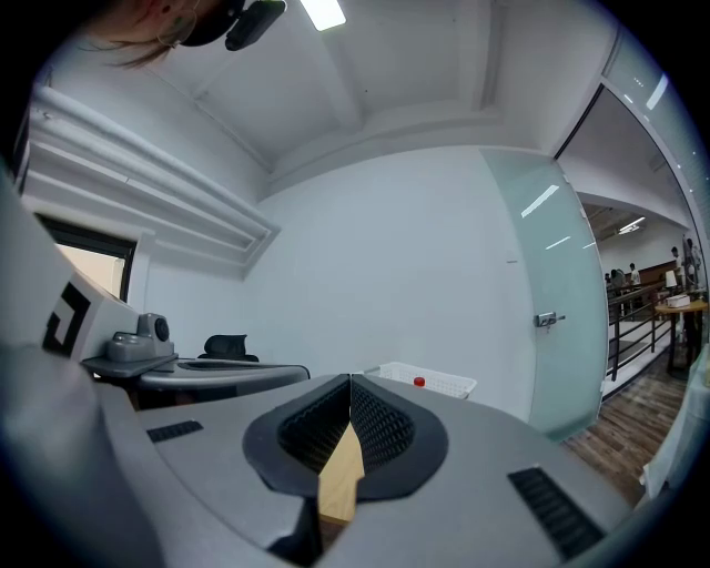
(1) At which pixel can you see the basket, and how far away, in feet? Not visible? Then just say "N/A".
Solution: column 442, row 384, 1.6 feet
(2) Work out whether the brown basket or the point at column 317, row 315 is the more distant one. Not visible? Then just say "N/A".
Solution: N/A
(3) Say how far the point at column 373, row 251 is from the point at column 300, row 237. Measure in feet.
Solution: They're about 2.2 feet apart.
